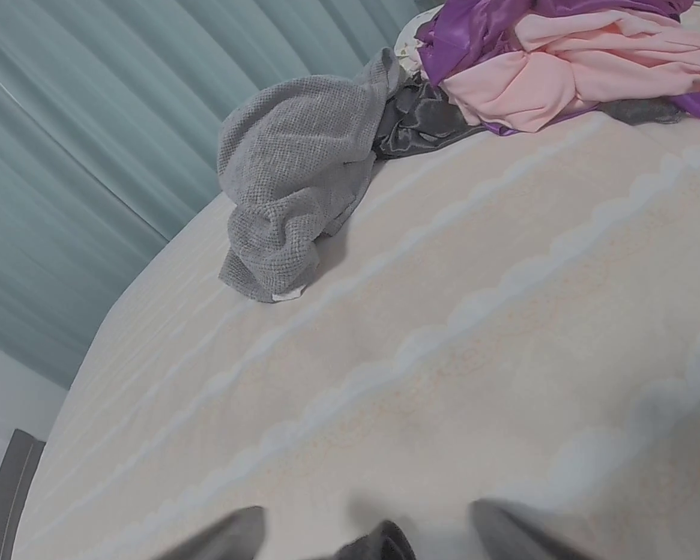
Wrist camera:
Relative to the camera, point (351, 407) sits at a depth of 13.0 centimetres.
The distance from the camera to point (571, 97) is 18.9 centimetres.
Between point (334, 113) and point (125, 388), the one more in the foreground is point (334, 113).
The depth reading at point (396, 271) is 18.0 centimetres.
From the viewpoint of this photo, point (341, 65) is 120.2 centimetres away.
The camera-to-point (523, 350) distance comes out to 10.4 centimetres.
